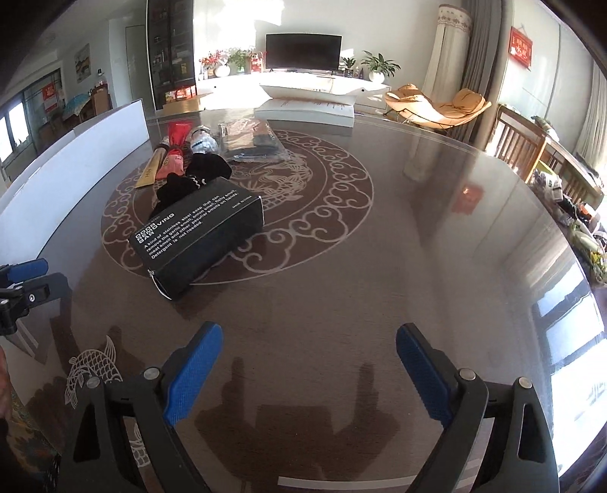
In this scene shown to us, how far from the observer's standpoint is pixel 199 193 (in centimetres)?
20.2

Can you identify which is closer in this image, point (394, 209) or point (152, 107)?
point (394, 209)

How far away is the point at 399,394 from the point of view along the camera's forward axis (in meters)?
0.146

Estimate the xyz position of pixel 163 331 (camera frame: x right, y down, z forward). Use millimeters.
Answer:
(-122, 60, 166)

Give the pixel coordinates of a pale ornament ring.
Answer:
(334, 212)

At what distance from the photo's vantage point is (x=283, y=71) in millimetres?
2440

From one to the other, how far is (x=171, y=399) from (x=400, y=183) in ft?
1.227

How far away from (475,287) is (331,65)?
3357mm

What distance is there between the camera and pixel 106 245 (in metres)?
0.219

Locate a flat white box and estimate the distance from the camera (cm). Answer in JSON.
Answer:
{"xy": [307, 108], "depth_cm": 47.1}

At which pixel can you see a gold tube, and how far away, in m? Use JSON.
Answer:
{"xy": [150, 170], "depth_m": 0.308}

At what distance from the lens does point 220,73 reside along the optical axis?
2.412 metres

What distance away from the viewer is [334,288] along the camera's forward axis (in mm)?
205

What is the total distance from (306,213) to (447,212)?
20.8 cm

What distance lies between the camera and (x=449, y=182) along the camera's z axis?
0.360 metres

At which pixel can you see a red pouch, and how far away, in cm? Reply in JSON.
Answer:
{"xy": [175, 151], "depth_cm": 30.6}

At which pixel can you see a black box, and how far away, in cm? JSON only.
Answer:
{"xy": [197, 233], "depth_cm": 17.3}

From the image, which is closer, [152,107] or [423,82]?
[423,82]

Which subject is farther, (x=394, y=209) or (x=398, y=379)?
(x=394, y=209)

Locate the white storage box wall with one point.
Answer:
[72, 159]

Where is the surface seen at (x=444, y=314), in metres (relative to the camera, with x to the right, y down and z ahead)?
(0.131, 0.051, 0.190)

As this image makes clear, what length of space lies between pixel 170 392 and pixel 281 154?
0.355 m

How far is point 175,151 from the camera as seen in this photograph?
0.306 m
